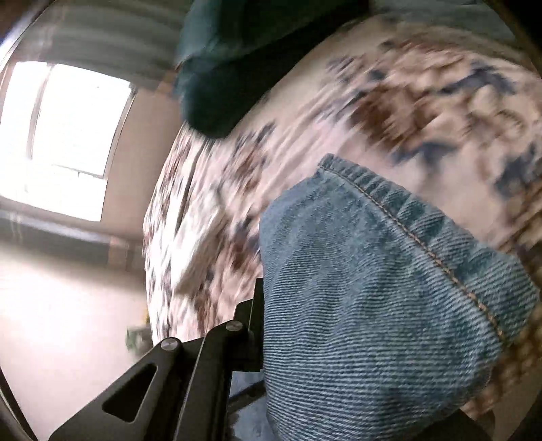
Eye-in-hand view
From this vantage point, how far off is the point at (251, 352)? Give it in m. -> The point at (251, 352) appears at a camera distance of 0.08 m.
From this vantage point, how far off is the point at (114, 162)? Give it in m. -> The point at (114, 162) appears at a camera distance of 1.86 m.
From this vantage point, how far off is the point at (102, 207)? Give it in m. -> The point at (102, 207) appears at a camera distance of 2.09 m.
From this vantage point, how far off is the point at (141, 79)? Give it in m. -> The point at (141, 79) appears at a camera distance of 1.26 m.
From this vantage point, how far off is the point at (158, 170)? Give it in m. -> The point at (158, 170) appears at a camera distance of 2.17 m.
From this vantage point, how far off is the point at (337, 190)? Give it in m. -> The point at (337, 190) appears at a camera distance of 0.11 m.
